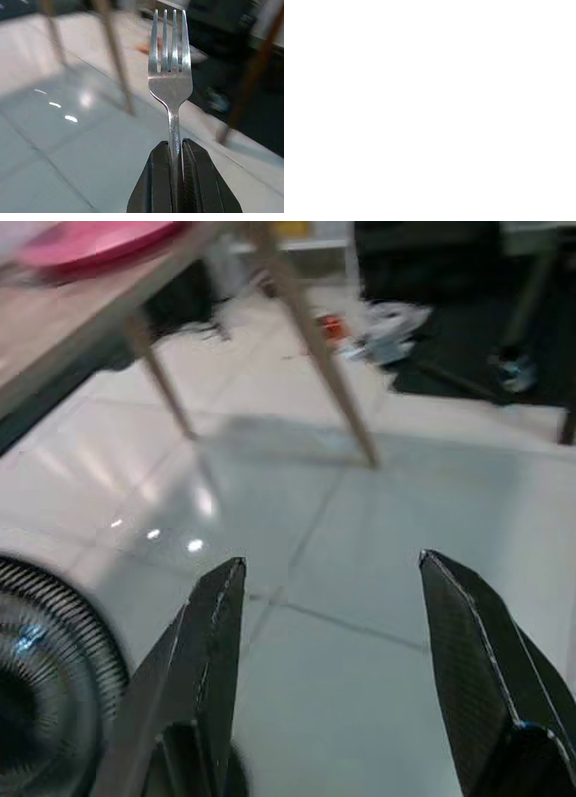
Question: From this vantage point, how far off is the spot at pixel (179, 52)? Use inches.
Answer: 5.3in.

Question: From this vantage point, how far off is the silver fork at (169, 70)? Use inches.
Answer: 5.2in.

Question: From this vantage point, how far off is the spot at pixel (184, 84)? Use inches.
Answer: 4.9in.

